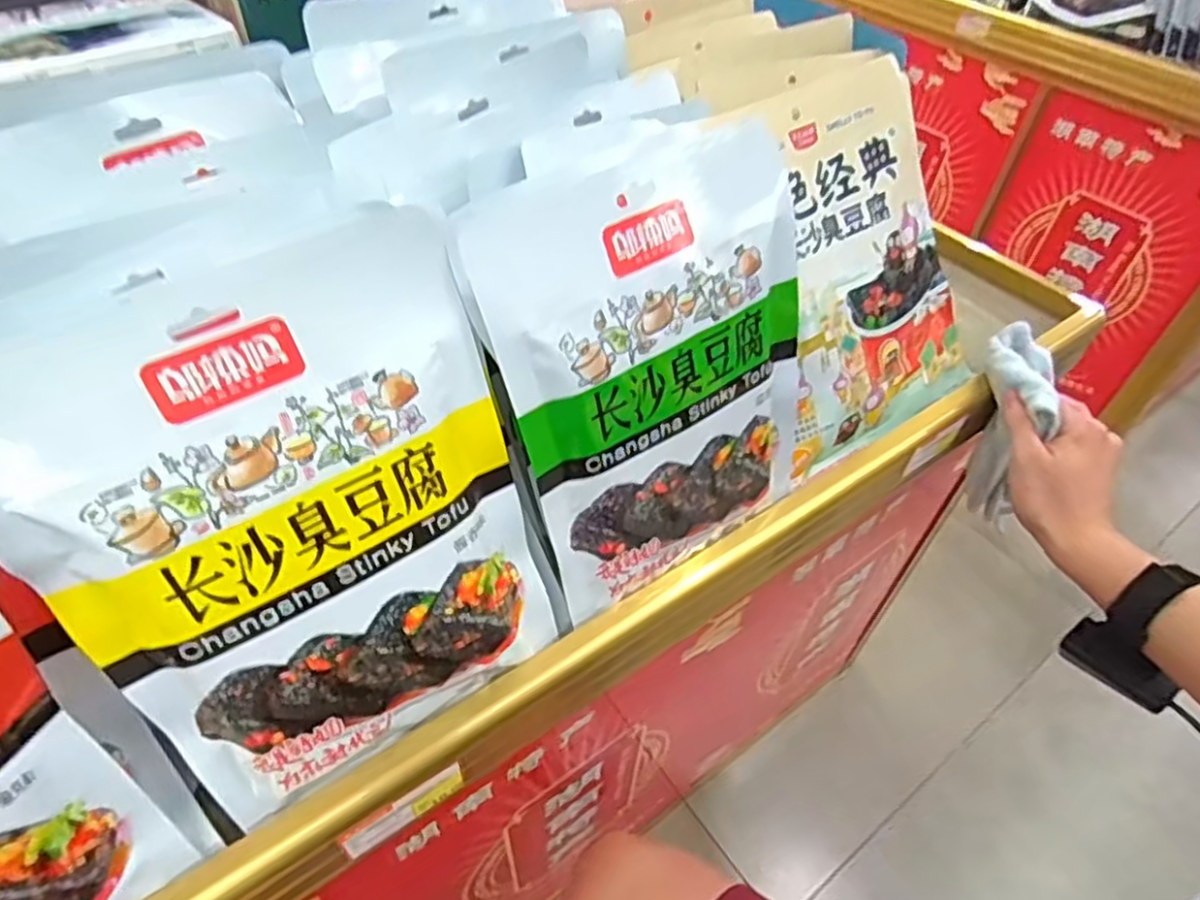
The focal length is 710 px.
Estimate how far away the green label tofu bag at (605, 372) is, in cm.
39.9
